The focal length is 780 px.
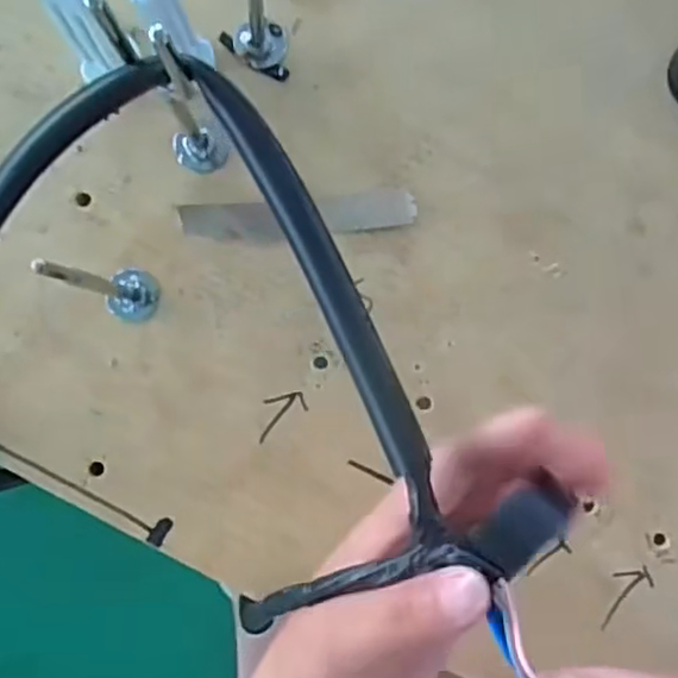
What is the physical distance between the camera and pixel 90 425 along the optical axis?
377mm

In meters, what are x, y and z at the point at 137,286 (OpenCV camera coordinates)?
(-0.096, -0.025, 0.372)

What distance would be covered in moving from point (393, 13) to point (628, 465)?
0.822 feet

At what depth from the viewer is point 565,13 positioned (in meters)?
0.382

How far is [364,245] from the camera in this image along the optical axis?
380mm

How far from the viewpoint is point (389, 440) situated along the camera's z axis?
251 mm

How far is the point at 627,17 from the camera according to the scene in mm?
386

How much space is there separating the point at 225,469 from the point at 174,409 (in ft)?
0.125

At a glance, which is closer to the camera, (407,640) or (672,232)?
(407,640)

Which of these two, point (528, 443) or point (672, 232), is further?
point (672, 232)

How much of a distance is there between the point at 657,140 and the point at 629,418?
13.6 centimetres

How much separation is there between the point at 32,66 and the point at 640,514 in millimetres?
369

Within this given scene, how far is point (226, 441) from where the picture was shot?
379 millimetres

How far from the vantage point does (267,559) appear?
0.380 metres

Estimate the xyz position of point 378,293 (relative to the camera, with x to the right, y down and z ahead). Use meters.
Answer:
(0.019, -0.022, 0.380)

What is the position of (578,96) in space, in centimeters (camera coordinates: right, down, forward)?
(11.7, -11.8, 38.4)

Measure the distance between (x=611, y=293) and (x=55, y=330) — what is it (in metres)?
0.272

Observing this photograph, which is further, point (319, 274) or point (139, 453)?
point (139, 453)

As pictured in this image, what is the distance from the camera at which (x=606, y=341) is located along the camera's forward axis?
0.387 m

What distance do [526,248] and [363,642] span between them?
0.697 feet

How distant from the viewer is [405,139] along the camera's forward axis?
1.262ft
